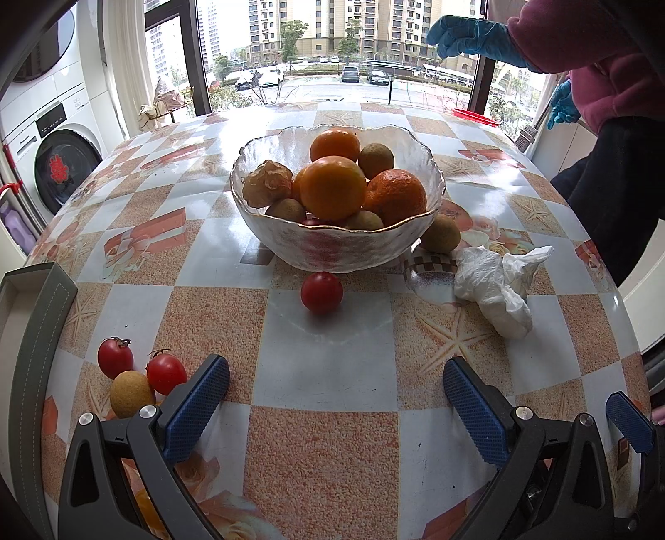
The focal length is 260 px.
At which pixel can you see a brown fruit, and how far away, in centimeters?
(441, 233), 14.3 centimeters

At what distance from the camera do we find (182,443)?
62mm

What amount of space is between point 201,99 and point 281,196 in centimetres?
164.1

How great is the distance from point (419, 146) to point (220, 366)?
17.3 cm

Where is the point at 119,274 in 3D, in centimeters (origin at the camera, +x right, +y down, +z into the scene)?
(-16.5, -0.8, 14.6)

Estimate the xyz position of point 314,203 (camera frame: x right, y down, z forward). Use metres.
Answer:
(-0.011, -0.044, 0.134)

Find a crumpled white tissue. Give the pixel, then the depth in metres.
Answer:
(496, 288), 0.108 metres

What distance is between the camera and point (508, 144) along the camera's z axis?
0.292 meters

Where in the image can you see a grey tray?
(33, 357)

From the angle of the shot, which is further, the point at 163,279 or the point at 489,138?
the point at 489,138

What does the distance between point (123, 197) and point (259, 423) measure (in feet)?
0.965

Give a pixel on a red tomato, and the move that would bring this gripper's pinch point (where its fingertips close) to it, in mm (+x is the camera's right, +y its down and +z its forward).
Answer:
(322, 291), offset (-5, -31, -12)

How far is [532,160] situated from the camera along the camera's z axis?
1203mm

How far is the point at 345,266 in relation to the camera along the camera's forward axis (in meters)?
0.125

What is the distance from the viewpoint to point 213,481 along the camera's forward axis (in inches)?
3.10

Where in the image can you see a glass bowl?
(432,187)

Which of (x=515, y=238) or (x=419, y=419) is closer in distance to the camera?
(x=419, y=419)

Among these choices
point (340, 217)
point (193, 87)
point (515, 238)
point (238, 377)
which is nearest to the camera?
point (238, 377)

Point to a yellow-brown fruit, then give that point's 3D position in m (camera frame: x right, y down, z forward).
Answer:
(132, 393), at (-0.090, 0.049, 0.080)

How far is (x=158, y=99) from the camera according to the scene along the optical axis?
81.0cm

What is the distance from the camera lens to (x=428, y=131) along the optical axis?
285 mm

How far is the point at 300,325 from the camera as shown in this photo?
0.416 ft

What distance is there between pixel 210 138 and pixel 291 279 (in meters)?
0.286
